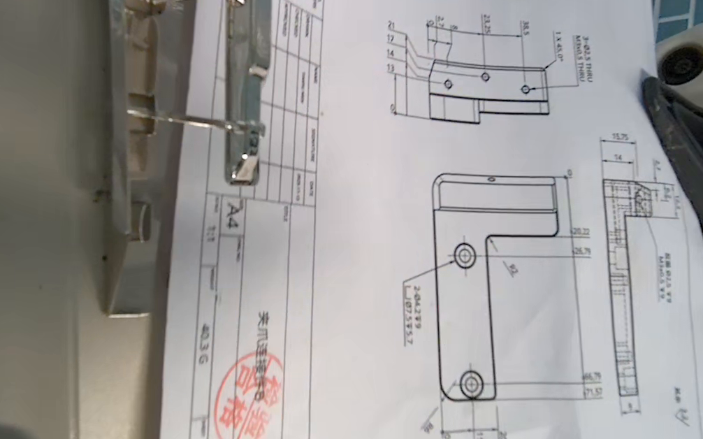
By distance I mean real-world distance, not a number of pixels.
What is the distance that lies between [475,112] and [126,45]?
12.8 centimetres

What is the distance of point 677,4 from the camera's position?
0.760 metres

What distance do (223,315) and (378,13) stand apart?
108mm

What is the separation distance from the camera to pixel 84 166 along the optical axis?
9.1cm

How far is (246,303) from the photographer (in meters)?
0.127

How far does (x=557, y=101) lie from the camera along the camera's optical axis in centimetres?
19.5

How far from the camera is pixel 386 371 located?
15.9 centimetres

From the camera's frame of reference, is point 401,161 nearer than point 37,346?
No

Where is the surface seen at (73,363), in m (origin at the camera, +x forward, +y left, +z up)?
(0.093, 0.059, -0.029)

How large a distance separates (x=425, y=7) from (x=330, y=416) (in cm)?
13.8

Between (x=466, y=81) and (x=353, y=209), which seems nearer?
(x=353, y=209)

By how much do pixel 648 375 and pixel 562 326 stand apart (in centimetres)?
3.8

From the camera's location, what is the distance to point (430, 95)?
6.84 inches

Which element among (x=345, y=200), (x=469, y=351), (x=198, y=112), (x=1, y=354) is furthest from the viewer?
(x=469, y=351)

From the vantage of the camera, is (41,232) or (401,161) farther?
(401,161)

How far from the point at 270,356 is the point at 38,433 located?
0.197 feet

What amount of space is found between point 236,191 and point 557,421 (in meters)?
0.140

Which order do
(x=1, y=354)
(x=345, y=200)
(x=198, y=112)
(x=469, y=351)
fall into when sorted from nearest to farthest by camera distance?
(x=1, y=354) → (x=198, y=112) → (x=345, y=200) → (x=469, y=351)

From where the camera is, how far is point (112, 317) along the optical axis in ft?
0.326

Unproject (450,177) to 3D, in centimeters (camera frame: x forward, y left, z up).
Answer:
(17.4, -3.4, 1.4)

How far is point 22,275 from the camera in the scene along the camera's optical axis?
0.084 metres

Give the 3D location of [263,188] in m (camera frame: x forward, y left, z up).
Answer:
(0.130, 0.026, 0.008)

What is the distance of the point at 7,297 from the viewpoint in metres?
0.082
